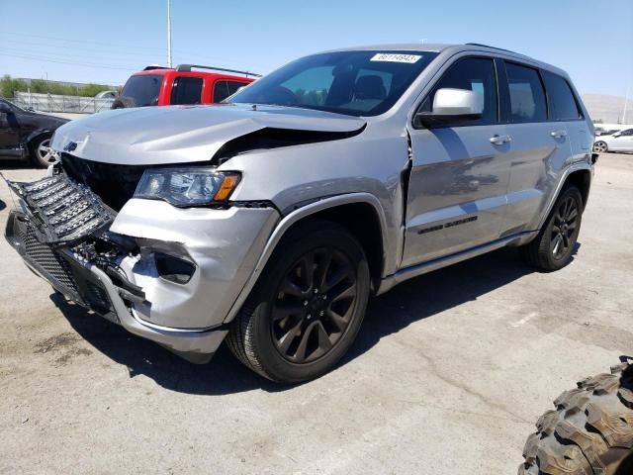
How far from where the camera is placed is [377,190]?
2881mm

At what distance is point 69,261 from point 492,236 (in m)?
2.95

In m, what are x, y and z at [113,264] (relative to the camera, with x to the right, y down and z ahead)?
(-0.91, 0.12, 2.39)

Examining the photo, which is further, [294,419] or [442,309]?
[442,309]

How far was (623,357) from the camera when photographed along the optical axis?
69.9 inches

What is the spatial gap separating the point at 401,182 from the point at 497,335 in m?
1.41

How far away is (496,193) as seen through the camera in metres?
3.90

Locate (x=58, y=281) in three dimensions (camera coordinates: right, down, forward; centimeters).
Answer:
(-132, 22, 272)

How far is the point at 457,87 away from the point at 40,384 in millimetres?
3112

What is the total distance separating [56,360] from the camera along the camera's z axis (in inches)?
118

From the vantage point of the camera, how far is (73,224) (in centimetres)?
253

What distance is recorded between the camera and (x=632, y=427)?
1595 millimetres

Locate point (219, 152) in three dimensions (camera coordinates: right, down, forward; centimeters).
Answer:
(-43, -37, 233)

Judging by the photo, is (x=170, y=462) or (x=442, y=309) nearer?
(x=170, y=462)

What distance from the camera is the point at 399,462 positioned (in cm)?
234

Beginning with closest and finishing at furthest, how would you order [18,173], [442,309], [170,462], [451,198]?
[170,462] → [451,198] → [442,309] → [18,173]

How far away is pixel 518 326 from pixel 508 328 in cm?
10

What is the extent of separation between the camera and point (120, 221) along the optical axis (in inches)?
93.2

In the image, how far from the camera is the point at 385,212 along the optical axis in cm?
296

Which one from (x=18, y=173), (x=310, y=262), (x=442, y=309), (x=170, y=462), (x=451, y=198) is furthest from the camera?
(x=18, y=173)

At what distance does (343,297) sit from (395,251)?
0.43 meters

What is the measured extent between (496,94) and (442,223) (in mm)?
1248
